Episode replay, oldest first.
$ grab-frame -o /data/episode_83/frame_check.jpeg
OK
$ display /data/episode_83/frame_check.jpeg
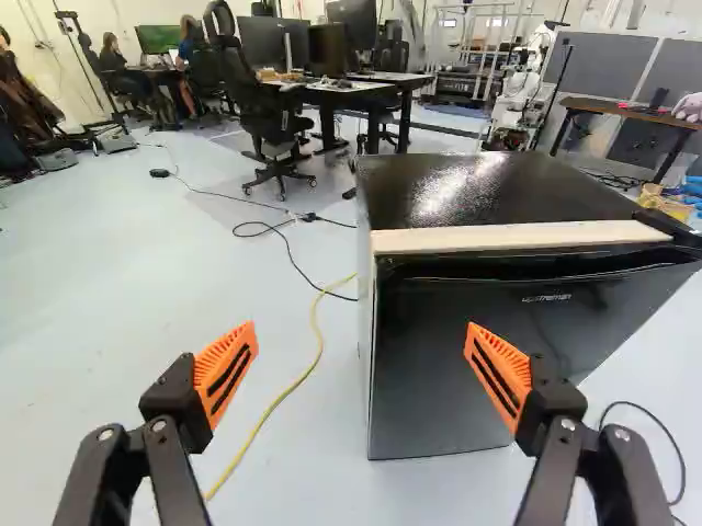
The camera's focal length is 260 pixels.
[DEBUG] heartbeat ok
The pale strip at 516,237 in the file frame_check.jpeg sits 1 foot from the camera.
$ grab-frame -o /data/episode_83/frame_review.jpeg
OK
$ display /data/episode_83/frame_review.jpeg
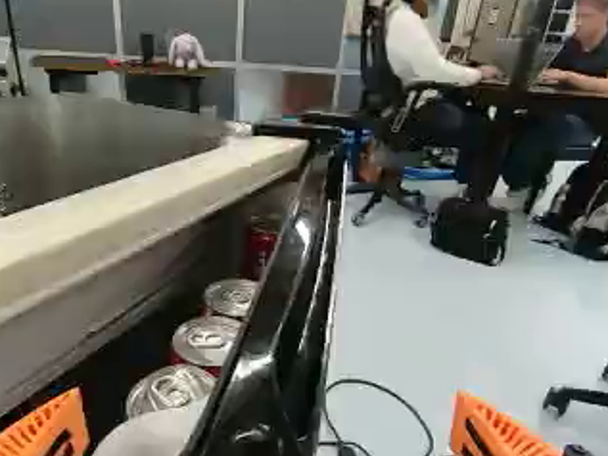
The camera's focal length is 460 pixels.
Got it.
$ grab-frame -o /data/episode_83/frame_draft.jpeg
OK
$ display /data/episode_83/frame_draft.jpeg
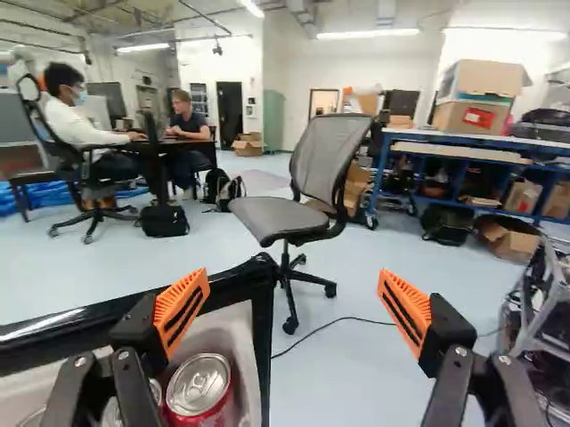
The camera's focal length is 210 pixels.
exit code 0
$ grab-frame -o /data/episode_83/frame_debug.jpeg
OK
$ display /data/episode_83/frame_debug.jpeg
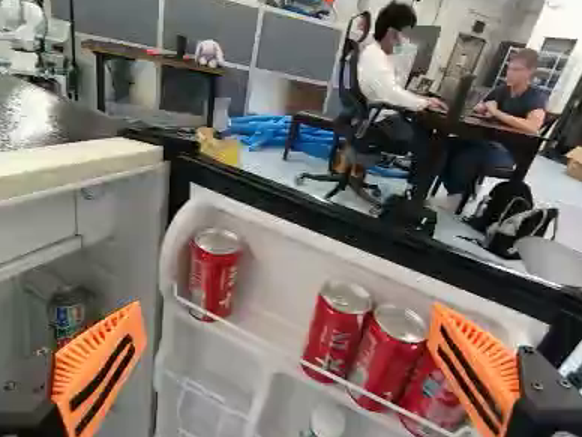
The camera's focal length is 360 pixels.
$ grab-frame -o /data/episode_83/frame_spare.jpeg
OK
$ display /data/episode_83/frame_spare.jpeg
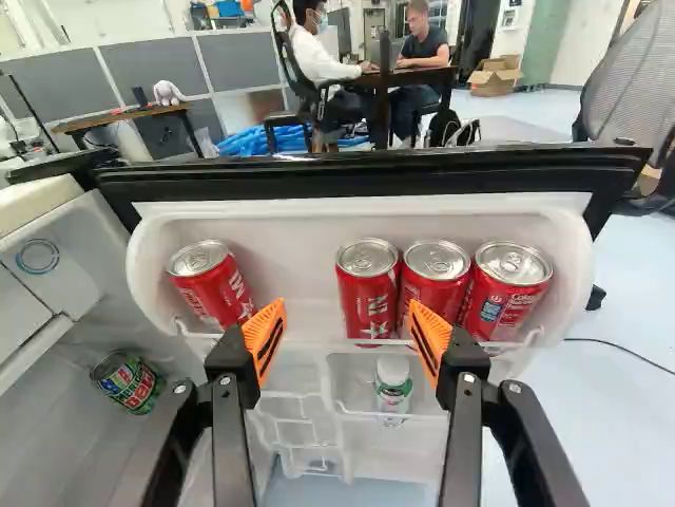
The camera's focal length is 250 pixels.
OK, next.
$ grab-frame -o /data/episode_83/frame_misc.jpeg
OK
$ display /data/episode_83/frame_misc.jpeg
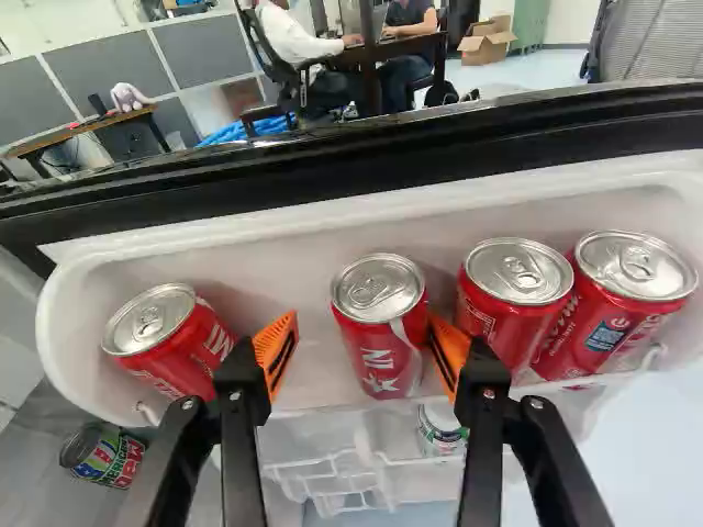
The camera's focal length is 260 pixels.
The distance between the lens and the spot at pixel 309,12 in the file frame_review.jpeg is 12 feet.
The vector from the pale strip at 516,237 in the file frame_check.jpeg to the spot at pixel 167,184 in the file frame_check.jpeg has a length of 10 feet.
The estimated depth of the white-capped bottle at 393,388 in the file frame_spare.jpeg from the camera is 1 foot.
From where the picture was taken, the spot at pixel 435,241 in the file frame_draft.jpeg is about 7 feet away.
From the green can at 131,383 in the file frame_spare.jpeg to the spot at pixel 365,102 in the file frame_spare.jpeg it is 7 feet.
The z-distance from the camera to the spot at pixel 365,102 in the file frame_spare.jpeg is 7 feet.
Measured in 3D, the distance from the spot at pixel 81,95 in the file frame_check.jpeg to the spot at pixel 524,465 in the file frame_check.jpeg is 23 feet.
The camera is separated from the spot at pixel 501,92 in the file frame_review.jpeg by 8 feet.
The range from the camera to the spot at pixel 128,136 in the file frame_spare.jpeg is 8 feet.
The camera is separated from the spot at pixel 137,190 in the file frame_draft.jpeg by 9 feet.
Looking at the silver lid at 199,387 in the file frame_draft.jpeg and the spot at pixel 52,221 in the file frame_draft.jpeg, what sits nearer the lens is the silver lid at 199,387 in the file frame_draft.jpeg.
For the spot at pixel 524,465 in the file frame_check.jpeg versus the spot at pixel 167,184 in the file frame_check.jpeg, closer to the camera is the spot at pixel 524,465 in the file frame_check.jpeg.
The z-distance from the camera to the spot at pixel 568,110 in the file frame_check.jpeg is 8 feet.
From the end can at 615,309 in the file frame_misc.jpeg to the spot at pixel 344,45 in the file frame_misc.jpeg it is 7 feet.
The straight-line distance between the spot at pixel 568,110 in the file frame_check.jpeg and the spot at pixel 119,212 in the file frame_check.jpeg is 13 feet.
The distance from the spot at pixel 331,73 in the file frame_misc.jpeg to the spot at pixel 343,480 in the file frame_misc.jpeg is 7 feet.
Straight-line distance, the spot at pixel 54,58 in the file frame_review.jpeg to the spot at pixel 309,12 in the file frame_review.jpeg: 6 feet.
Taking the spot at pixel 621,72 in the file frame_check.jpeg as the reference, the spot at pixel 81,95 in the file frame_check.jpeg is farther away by 6 feet.
